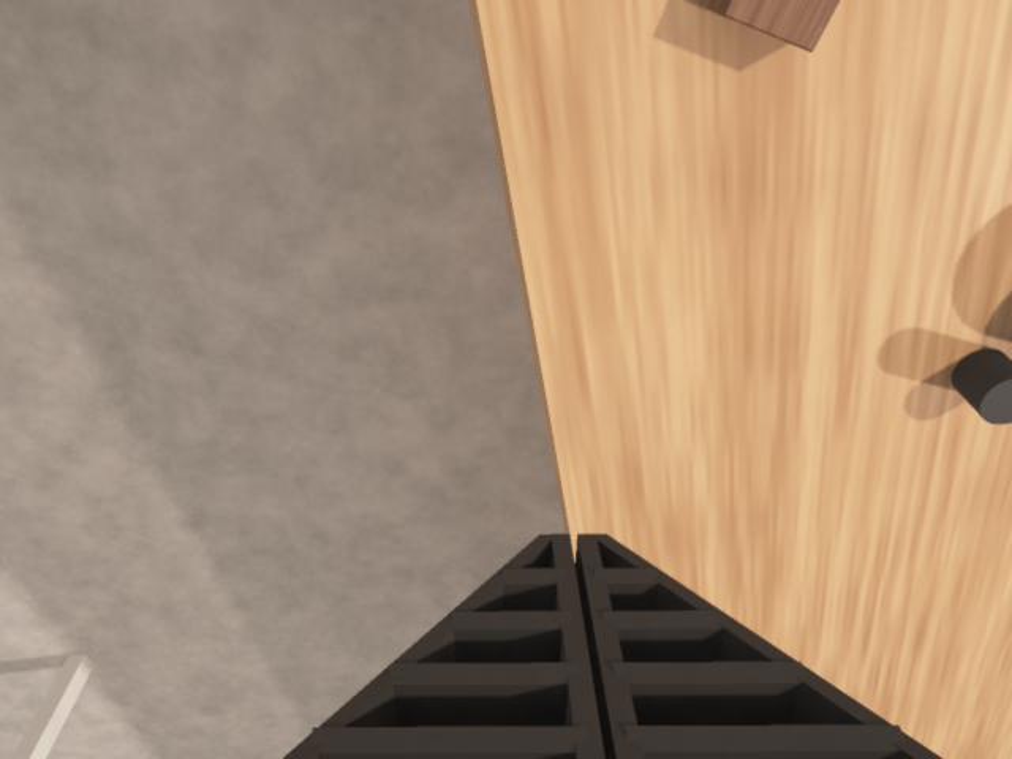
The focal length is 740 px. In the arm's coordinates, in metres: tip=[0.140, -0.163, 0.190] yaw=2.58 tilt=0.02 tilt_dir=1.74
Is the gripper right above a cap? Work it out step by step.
Cap: pixel (985, 385)
Spot straight below the gripper: (531, 229)
Error right in the image ≈ 0.149 m
Error up in the image ≈ -0.048 m
Image right, in the arm's axes = (cos(yaw), sin(yaw)) = (cos(2.58), sin(2.58)) = (-0.846, 0.533)
Image up, in the arm's axes = (-sin(yaw), cos(yaw)) = (-0.533, -0.846)
Move = error right × image right + error up × image up = 0.149 × (-0.846, 0.533) + (-0.048) × (-0.533, -0.846) = (-0.100, 0.120) m
Goal = tip + move = (0.140, -0.163) + (-0.100, 0.120) = (0.040, -0.043) m
Length of the move = √((-0.100)² + 0.120²) = 0.156 m
Lined up (within 0.02 m)? 0.156 ≥ 0.02, so no
